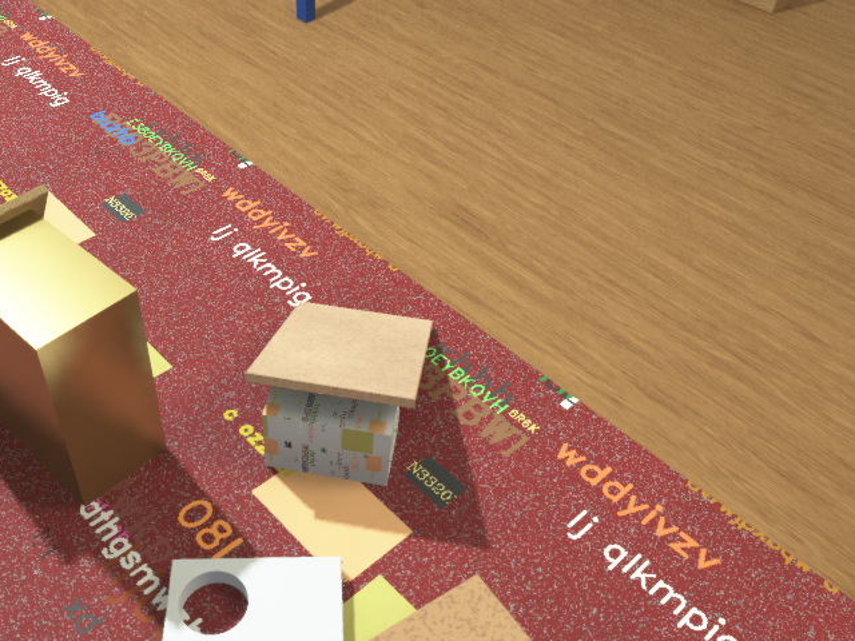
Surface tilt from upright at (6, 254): 90 deg
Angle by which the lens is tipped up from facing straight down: 46 deg
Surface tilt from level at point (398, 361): 27 deg
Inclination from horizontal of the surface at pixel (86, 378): 90 deg
